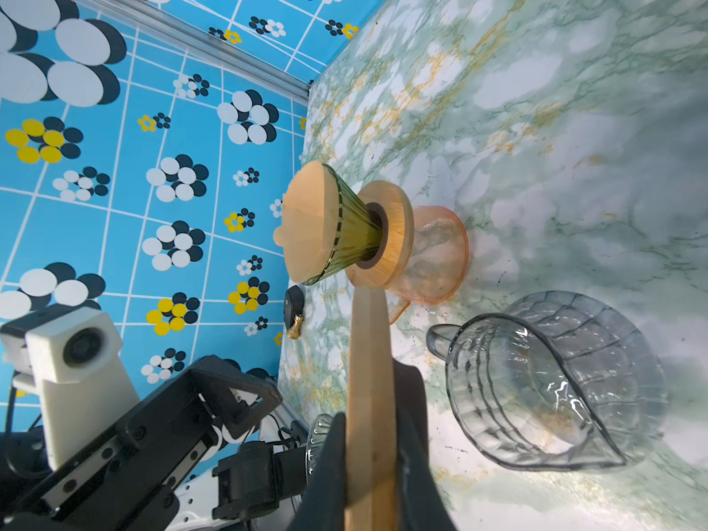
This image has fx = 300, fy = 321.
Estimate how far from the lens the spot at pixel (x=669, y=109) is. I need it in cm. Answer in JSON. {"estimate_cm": 18.0}
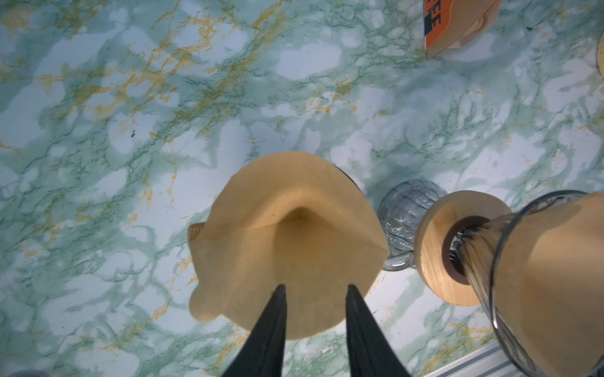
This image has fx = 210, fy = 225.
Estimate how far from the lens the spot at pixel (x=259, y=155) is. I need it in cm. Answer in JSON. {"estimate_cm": 27.2}
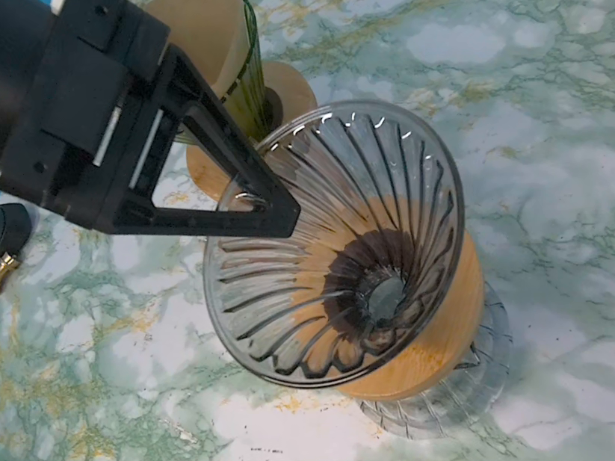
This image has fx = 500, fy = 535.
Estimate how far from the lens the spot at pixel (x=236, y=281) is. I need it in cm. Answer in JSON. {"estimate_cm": 21.7}
